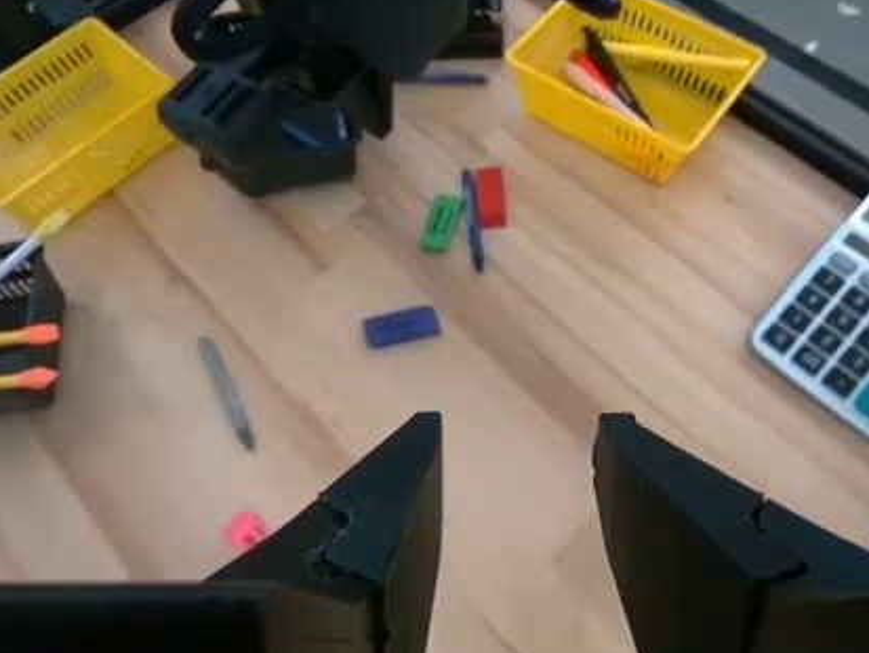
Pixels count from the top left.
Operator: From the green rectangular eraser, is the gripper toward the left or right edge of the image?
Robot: right
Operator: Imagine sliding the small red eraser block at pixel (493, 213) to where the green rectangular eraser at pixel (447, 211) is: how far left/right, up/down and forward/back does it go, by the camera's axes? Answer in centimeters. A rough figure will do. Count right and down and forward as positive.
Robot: -3, 0, 0
